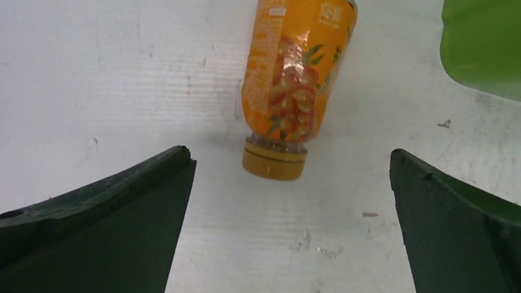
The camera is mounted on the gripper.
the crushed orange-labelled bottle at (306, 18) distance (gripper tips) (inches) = 3.0
